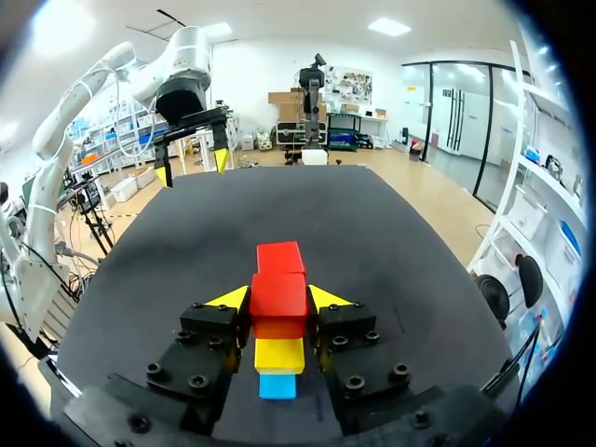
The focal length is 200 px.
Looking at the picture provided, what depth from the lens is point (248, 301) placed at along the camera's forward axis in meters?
0.097

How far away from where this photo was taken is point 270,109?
3.673m

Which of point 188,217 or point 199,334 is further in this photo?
point 188,217

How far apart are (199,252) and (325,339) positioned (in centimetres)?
28.0

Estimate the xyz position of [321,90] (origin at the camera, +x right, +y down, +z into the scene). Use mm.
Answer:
(779, -2705, 3544)

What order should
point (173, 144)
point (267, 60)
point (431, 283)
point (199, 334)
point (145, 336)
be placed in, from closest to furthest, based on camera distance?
point (199, 334) → point (145, 336) → point (431, 283) → point (267, 60) → point (173, 144)

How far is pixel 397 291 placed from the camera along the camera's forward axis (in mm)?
223

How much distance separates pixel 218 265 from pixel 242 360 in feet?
0.489

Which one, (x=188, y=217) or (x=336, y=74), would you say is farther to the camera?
(x=336, y=74)

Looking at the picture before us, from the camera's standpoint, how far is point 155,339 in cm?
16.4

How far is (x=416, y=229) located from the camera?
33.4 centimetres

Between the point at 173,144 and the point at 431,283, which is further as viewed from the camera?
the point at 173,144

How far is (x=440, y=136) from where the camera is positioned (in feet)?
9.030

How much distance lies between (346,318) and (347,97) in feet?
15.273

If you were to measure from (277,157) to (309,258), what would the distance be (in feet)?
10.371

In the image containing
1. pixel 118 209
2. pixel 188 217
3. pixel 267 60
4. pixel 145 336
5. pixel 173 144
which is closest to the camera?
pixel 145 336

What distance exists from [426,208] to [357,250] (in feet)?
7.011

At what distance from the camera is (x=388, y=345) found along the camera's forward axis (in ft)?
0.531

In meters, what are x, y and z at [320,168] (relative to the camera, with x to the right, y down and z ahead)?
(0.113, -0.156, 0.609)

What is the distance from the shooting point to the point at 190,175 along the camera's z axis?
1.951 feet

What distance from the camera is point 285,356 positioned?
93 millimetres

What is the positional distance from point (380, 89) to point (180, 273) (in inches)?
197.36

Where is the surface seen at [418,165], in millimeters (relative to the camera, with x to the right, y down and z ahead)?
(2609, -1014, 3122)
